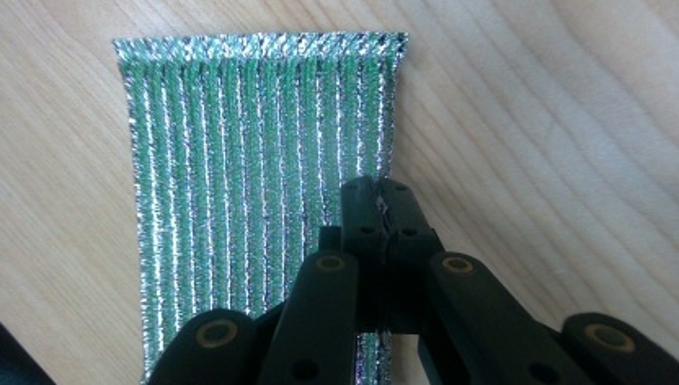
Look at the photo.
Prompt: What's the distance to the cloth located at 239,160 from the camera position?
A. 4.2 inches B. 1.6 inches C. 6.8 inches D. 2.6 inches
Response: A

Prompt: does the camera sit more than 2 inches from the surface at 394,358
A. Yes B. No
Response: A

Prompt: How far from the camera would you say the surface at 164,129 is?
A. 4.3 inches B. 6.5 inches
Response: A

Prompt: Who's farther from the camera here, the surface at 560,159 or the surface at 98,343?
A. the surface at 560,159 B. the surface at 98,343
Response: B

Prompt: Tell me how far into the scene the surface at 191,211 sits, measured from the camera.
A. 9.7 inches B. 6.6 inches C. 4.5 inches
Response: C

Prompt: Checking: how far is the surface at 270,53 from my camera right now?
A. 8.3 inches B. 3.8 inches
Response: B

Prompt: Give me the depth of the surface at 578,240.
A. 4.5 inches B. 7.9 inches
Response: A

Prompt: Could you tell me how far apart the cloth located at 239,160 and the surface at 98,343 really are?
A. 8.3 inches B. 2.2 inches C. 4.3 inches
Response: C

